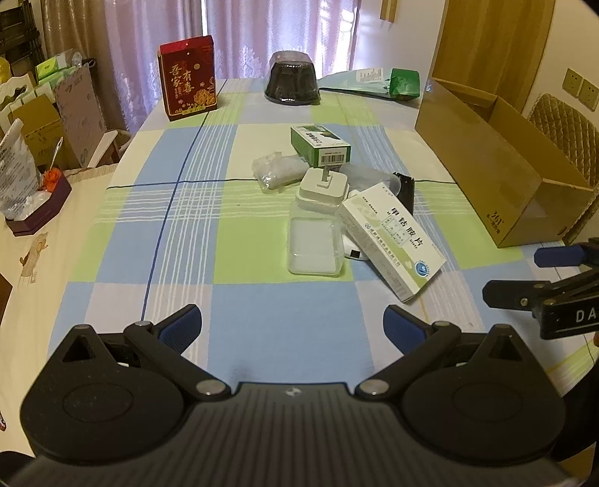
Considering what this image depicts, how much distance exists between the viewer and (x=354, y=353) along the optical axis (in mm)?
234

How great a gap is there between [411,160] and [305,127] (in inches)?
7.62

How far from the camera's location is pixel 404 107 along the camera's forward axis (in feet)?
1.990

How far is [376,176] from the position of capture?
375 mm

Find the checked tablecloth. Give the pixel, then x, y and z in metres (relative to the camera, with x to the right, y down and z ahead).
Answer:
(187,209), at (-0.137, -0.038, 0.341)

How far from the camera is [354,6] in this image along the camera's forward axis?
1.051m

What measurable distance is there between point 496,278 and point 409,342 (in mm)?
281

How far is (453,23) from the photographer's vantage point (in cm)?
52.9

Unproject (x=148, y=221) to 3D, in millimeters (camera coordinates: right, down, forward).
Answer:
(-185, -22, 323)

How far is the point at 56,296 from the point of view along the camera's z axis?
19.40 inches

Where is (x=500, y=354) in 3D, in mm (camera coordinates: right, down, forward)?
(72, 40, 71)

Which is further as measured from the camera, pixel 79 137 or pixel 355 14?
pixel 355 14

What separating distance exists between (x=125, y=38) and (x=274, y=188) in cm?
148.9

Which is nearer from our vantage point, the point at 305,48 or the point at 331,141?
the point at 331,141

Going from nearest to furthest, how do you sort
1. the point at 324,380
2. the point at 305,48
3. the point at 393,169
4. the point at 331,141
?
the point at 324,380, the point at 331,141, the point at 393,169, the point at 305,48

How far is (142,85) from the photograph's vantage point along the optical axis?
1252 millimetres

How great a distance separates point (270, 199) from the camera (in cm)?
36.0

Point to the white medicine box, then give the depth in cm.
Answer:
[393, 244], 27.0 cm

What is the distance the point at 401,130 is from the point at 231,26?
1218 millimetres
